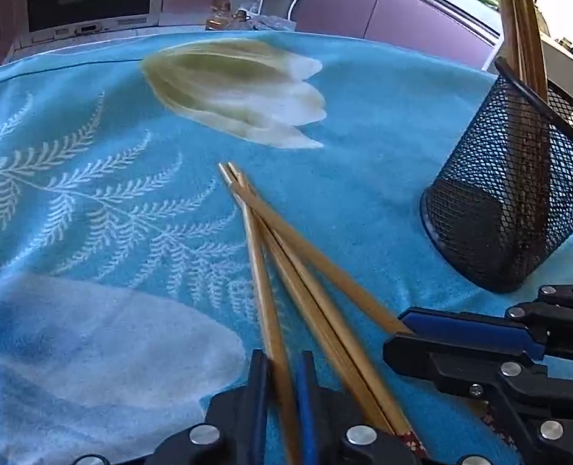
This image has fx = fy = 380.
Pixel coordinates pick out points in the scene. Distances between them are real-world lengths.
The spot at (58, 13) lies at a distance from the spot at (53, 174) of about 91.4 inches.
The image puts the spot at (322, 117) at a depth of 9.5 inches.
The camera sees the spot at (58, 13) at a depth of 64.4 inches.
